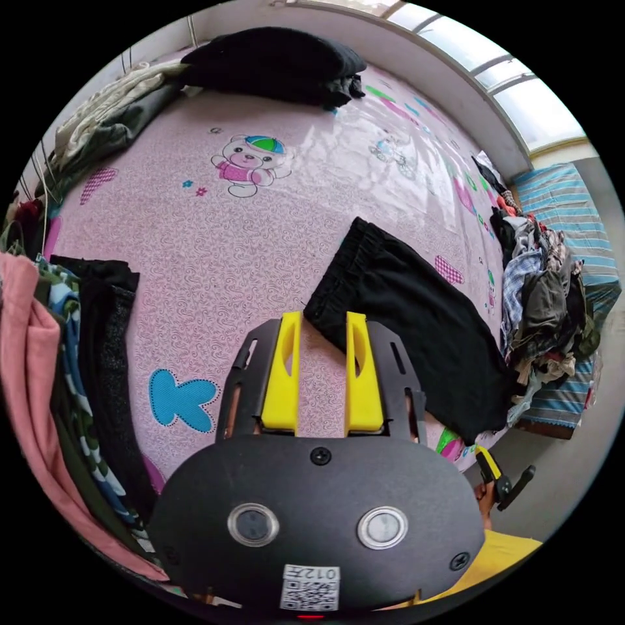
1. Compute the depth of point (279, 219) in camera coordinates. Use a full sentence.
In camera coordinates, point (279, 219) has a depth of 260 mm.
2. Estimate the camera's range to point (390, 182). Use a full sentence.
From the lens, point (390, 182) is about 342 mm away.
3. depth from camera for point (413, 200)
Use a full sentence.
The z-distance from the camera to point (413, 200) is 363 mm.
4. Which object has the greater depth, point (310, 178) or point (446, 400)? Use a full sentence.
Between point (310, 178) and point (446, 400), the more distant from the lens is point (446, 400).
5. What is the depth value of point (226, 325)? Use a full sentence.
The estimated depth of point (226, 325) from the camera is 235 mm.
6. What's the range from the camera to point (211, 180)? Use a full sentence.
The photo places point (211, 180) at a depth of 226 mm.
